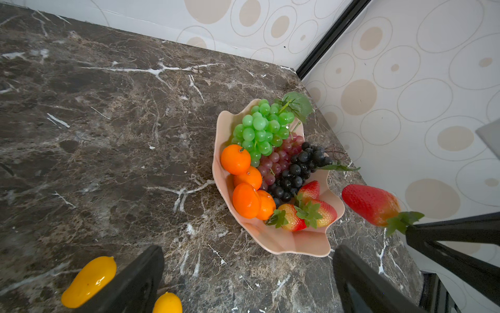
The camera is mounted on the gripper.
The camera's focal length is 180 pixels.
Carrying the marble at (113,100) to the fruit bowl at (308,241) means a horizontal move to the right in the frame.
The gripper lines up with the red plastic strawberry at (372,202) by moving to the right.
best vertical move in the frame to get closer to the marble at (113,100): up
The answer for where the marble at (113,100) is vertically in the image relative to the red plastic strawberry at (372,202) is up.
